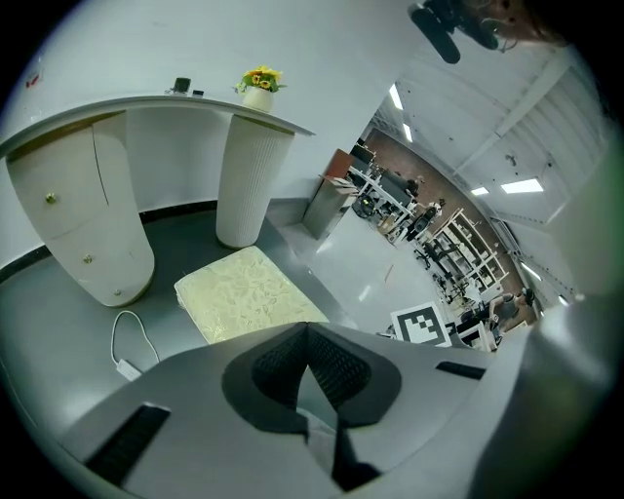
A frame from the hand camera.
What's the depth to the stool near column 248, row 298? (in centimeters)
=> 32.2 centimeters from the camera.
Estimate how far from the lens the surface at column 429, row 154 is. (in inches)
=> Around 147.6 inches.
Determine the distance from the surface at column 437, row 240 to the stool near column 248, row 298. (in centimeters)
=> That's roughly 531.8 centimeters.
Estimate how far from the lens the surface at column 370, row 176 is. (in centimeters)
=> It's roughly 322.3 centimeters from the lens.
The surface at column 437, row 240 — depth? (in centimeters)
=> Depth: 371.9 centimeters.
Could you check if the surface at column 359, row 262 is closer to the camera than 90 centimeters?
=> no
